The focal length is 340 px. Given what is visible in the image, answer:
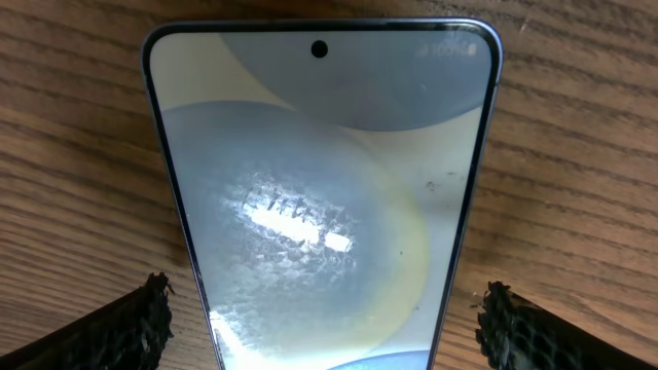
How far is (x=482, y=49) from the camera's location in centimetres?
6.9

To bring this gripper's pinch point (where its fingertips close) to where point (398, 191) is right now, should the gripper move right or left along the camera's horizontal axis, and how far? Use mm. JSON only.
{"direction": "right", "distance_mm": 18}

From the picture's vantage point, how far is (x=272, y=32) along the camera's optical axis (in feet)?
0.224

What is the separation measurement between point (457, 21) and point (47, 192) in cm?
11.4

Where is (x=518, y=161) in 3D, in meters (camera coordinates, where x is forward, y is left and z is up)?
(0.090, -0.051, 0.006)

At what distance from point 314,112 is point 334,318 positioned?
67mm

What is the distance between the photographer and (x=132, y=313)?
0.078 meters

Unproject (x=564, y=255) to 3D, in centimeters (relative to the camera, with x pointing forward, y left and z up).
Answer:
(10.6, -7.5, -2.2)

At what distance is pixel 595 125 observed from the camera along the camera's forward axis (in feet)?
0.283

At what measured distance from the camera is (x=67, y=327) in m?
0.067

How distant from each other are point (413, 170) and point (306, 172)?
2.6 centimetres

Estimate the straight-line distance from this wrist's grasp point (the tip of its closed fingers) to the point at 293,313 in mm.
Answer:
17

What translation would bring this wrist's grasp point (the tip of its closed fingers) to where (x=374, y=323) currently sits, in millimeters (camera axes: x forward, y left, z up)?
(13, -16, -11)

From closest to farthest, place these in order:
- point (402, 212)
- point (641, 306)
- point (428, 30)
point (428, 30), point (402, 212), point (641, 306)

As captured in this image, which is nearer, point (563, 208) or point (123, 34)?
point (123, 34)

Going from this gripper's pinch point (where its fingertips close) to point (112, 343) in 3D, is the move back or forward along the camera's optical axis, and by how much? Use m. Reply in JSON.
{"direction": "back", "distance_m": 0.023}

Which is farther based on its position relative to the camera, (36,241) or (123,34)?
(36,241)

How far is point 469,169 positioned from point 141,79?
0.270ft

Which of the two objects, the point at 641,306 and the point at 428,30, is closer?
the point at 428,30

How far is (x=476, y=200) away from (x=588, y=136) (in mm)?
33

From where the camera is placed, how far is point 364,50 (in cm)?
6.9

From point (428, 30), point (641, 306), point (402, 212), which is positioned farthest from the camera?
point (641, 306)

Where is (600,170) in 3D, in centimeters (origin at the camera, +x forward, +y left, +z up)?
(9.2, -7.6, 0.4)

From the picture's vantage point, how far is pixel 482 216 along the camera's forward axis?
9.8 cm

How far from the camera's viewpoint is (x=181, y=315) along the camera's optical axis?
0.117 metres

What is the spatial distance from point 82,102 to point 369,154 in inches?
2.81

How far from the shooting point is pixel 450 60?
0.070m
